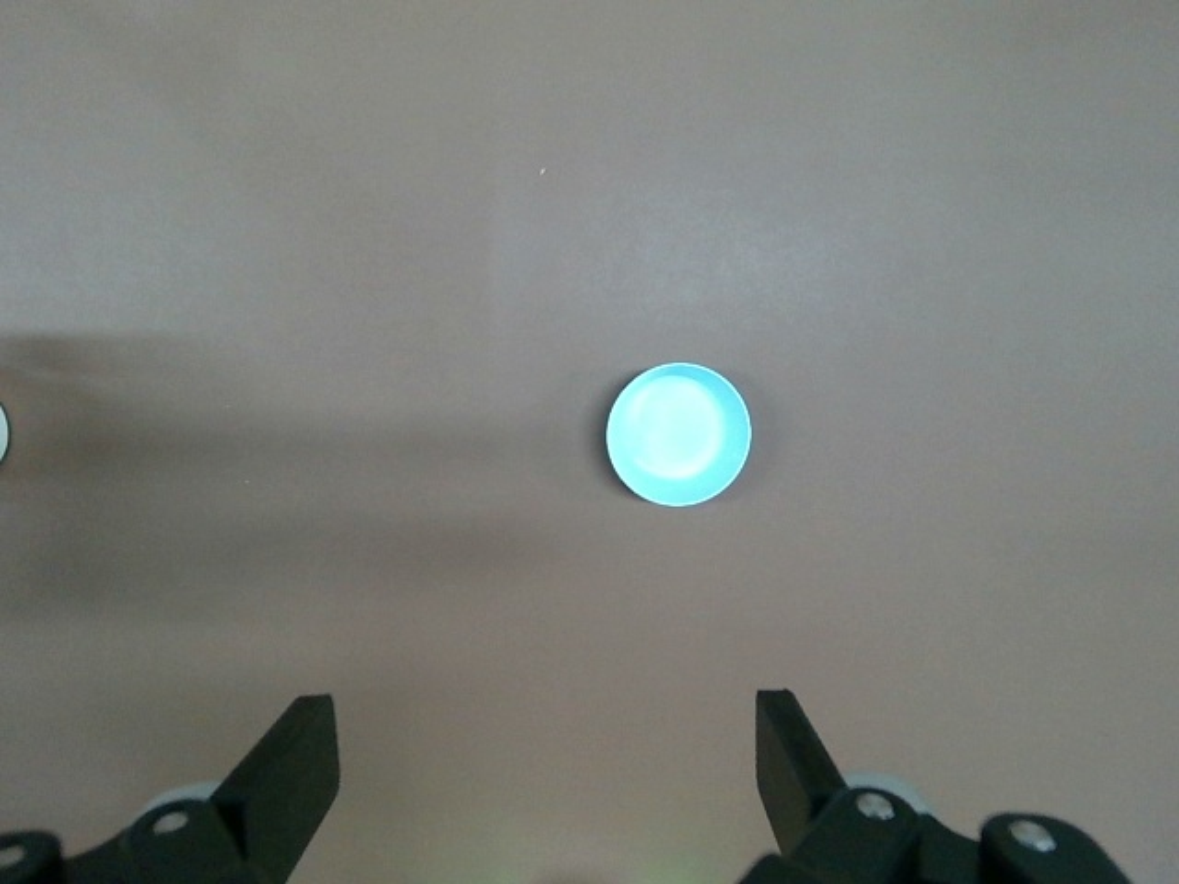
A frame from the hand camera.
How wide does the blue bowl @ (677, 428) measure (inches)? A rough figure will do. 5 in.
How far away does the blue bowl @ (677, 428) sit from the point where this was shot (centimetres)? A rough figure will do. 62 cm.
